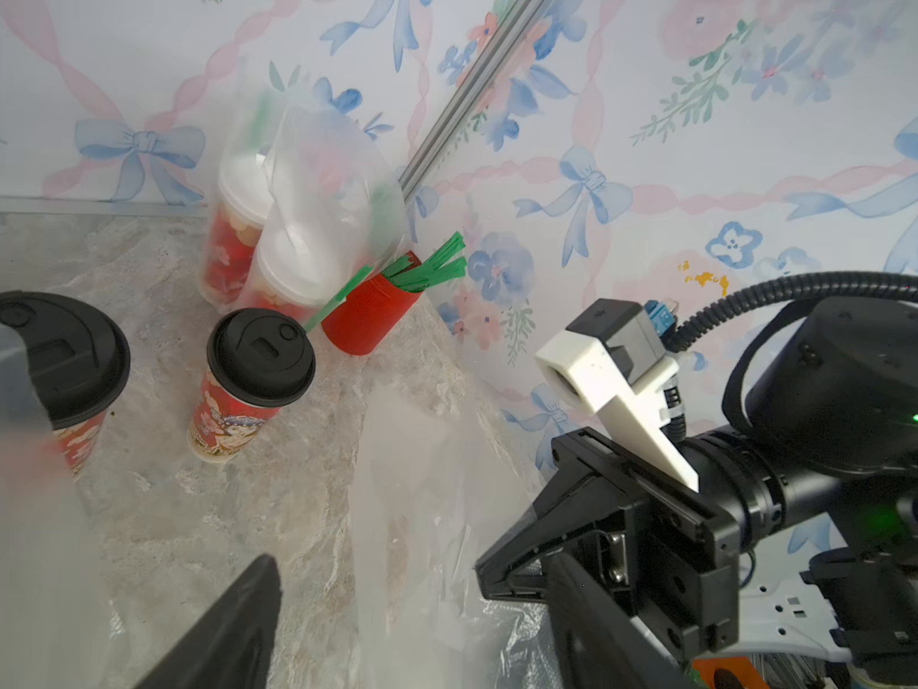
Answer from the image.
Which sideways move, left or right, gets the gripper away from the red printed cup at (262, 364)? -> Right.
Going sideways, which direction moves the gripper toward the black-lidded cup at (78, 350): right or left? -> Left.
Tell me: left or right, which way does the green straw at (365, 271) have to move in this photo to be in line with the gripper? -> Right.
What is the depth of the green straw relative to the black-lidded cup at (78, 350), as seen from the camera: closer or farther? -> Farther.
